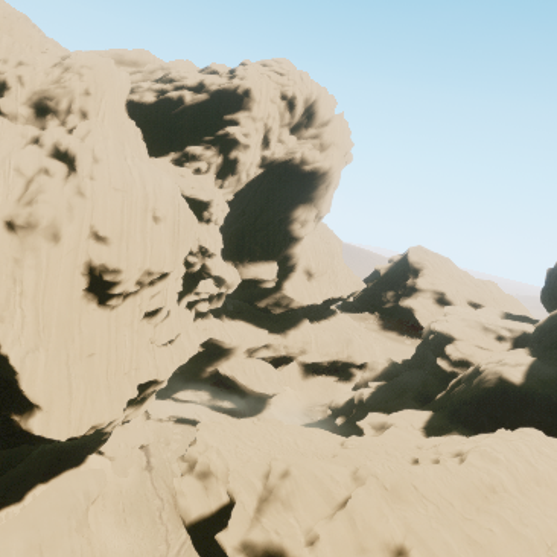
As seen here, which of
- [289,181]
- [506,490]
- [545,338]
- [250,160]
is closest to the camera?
[506,490]

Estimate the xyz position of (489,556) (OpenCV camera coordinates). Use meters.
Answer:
(10.29, 13.31, 23.85)

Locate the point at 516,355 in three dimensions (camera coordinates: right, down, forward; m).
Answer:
(23.86, 7.49, 47.38)

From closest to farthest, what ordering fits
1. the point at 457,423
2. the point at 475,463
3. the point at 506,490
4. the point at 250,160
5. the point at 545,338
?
the point at 506,490 → the point at 475,463 → the point at 457,423 → the point at 545,338 → the point at 250,160

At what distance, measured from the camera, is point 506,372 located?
146 ft

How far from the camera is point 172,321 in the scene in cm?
5405

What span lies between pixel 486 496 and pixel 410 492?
461 centimetres

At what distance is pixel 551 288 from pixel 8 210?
2869 inches

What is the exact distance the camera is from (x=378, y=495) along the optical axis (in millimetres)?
26954

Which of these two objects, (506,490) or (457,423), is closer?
(506,490)

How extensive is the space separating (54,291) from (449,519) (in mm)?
31277

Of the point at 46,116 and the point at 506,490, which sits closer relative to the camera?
the point at 506,490

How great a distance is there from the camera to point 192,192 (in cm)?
5304

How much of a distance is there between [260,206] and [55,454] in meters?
38.3

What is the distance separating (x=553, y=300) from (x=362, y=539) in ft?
209

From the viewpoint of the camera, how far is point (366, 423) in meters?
50.3

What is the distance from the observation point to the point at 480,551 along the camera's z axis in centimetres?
2423

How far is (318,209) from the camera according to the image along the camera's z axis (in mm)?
77684

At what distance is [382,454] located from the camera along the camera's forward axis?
34.2m

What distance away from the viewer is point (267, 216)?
71.4 m

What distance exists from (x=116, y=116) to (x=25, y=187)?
17.4 meters

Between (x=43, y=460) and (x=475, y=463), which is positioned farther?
(x=43, y=460)

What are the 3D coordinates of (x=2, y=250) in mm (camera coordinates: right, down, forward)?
(-20200, -2296, 37718)
